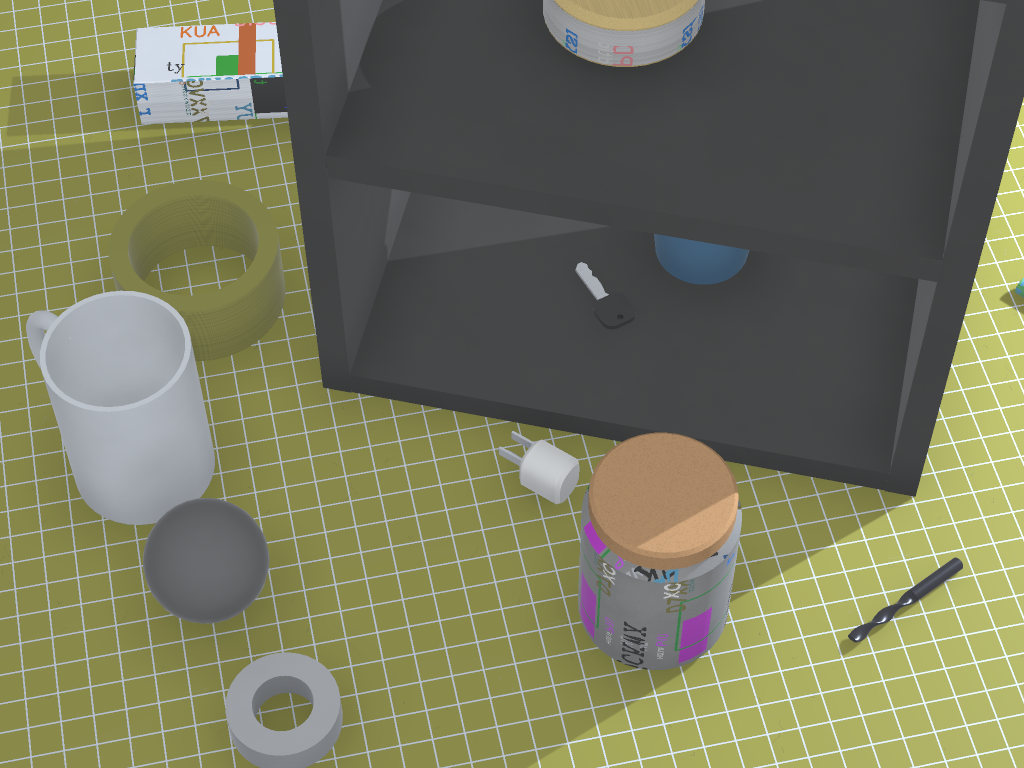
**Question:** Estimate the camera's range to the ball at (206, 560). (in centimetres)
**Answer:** 112.5

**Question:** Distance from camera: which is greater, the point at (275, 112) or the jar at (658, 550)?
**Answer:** point at (275, 112)

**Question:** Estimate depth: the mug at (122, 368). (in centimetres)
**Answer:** 121.7

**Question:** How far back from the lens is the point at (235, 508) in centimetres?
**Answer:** 115.1

